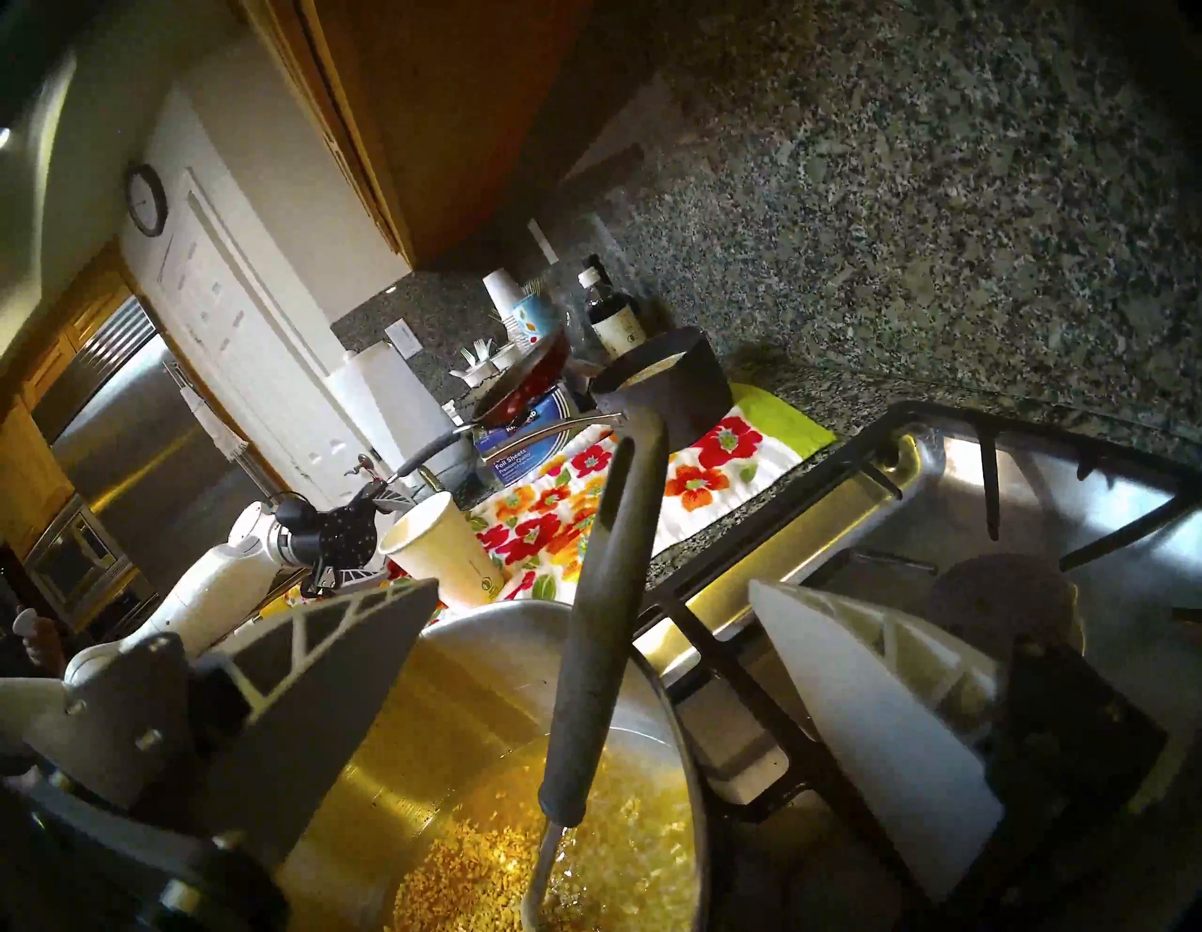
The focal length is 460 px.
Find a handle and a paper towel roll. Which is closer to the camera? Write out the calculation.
Handle: at (611, 587), depth ≈ 11.0 cm
Paper towel roll: at (377, 390), depth ≈ 81.8 cm
Depths: 11.0 < 81.8
Answer: handle
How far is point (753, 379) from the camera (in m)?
0.561
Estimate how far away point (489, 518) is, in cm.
62.5
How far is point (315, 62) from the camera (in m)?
0.331
